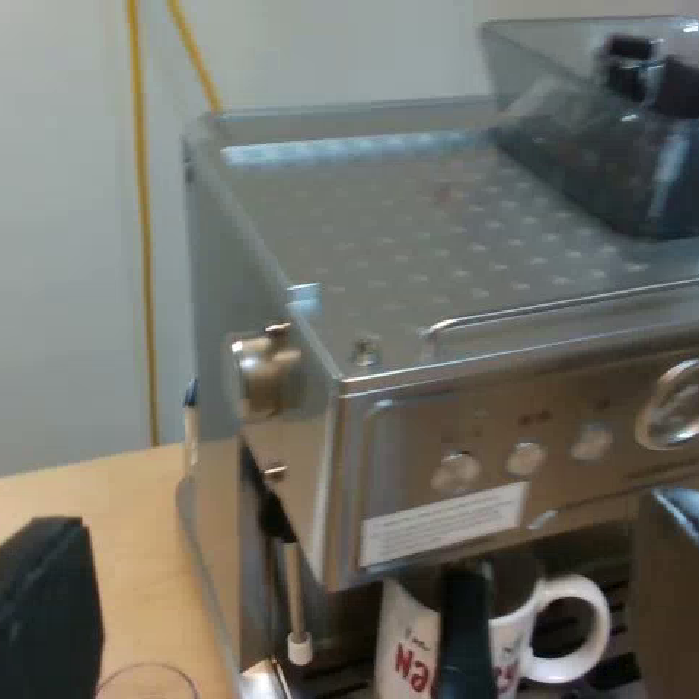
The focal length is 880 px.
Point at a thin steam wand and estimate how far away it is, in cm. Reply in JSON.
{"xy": [293, 583], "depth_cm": 46.1}
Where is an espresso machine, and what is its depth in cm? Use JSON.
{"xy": [441, 291], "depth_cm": 34.0}
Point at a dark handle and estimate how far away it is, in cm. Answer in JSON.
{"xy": [462, 641], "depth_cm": 35.7}
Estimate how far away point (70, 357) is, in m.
1.04
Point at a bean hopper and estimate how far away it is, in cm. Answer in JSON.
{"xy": [645, 117], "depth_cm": 37.3}
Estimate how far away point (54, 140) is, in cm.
91.9
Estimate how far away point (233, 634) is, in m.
0.52
